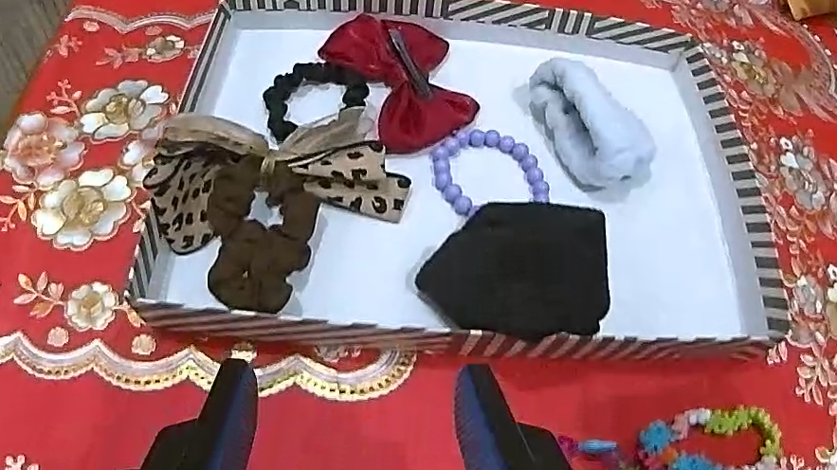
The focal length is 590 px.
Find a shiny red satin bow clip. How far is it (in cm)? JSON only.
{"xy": [399, 55], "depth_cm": 34.3}
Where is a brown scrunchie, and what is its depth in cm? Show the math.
Position in the image: (246, 277)
Edge pixels: (210, 226), (309, 242)
Apparent size = √((309 − 210)² + (242 − 226)²) = 100 px
Actual size ≈ 5.1 cm
Depth = focal length × actual size ÷ apparent size = 590 × 5.1 ÷ 100 = 30.1 cm
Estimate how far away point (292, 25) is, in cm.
38.2
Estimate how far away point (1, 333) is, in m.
0.275
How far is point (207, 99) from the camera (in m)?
0.341
